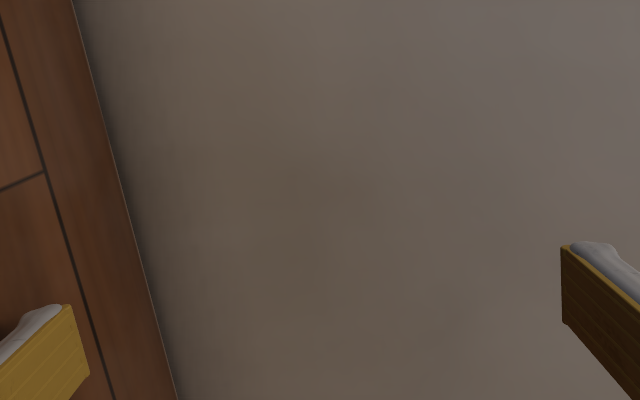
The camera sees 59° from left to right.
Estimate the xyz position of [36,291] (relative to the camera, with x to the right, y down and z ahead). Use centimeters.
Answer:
(-9.3, 3.0, 18.6)

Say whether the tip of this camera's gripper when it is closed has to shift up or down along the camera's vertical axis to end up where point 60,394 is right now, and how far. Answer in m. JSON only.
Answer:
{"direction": "down", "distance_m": 0.021}

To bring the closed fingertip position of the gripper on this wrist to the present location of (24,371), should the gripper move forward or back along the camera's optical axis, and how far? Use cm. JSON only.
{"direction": "back", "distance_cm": 2.6}

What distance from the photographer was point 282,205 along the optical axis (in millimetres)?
260

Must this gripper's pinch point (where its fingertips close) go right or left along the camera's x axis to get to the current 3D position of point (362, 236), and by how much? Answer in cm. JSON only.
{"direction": "right", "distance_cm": 2.1}

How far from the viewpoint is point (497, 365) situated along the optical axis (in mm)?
275

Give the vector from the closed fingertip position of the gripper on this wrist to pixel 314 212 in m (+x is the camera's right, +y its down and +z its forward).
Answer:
(-0.001, -0.027, 0.090)

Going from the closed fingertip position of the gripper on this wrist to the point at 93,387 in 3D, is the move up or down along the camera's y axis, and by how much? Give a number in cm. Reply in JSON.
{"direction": "down", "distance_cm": 3.7}

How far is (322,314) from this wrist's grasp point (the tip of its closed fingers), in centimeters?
10.7

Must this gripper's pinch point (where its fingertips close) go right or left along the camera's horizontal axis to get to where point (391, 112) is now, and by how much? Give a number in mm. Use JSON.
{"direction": "right", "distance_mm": 32}

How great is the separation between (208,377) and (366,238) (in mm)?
111

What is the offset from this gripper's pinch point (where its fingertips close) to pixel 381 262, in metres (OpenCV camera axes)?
(0.030, -0.004, 0.094)

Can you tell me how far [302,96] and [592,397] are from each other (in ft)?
0.66

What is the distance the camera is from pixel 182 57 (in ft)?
0.80

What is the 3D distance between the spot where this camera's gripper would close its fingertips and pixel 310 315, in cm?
10.8

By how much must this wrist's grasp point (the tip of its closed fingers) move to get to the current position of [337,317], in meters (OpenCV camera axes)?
(0.010, 0.024, 0.104)

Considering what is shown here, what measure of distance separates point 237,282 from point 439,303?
97mm

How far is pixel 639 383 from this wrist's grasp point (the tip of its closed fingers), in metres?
0.09

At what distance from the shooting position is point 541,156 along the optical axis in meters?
0.24

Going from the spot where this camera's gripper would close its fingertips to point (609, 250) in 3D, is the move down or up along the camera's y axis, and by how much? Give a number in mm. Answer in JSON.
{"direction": "up", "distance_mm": 20}
